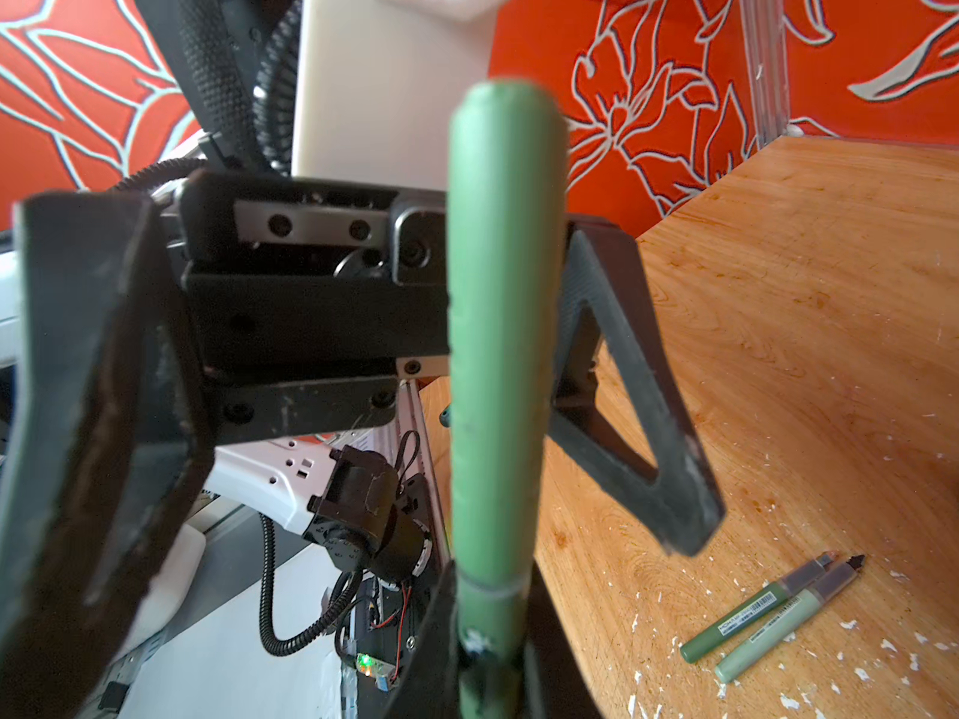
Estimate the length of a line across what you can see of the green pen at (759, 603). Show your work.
Physical span ≈ 12.4 cm
Opposite edges: (682, 656), (835, 553)
Apparent span = √((835 − 682)² + (656 − 553)²) = 184 px
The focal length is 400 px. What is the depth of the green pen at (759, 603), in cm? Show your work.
Distance = focal length × physical span / apparent span = 400 × 12.4 / 184 = 27.0 cm
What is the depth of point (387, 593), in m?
0.431
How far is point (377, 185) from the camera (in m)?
0.106
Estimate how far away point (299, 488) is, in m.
0.353
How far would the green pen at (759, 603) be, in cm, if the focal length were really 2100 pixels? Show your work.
Distance = focal length × physical span / apparent span = 2100 × 12.4 / 184 = 141.5 cm
